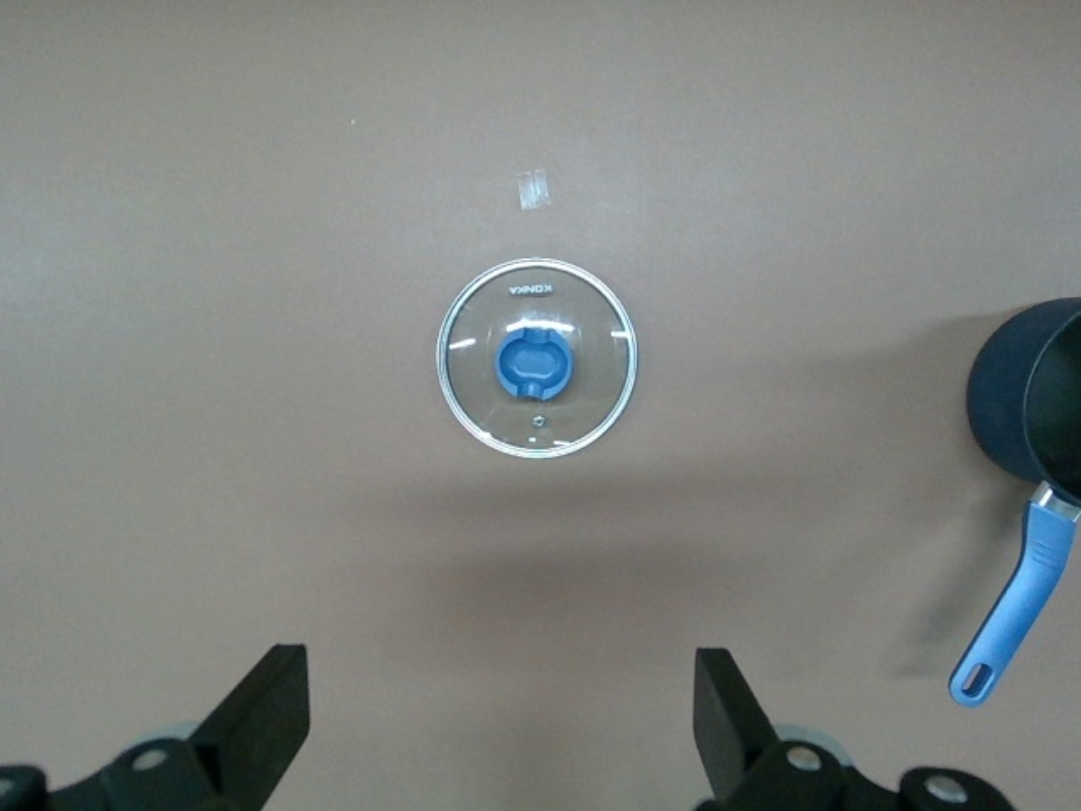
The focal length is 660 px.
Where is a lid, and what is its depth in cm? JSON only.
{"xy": [541, 355], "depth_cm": 52.9}
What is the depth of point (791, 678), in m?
0.597
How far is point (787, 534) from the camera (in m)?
0.579
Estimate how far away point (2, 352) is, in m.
0.585
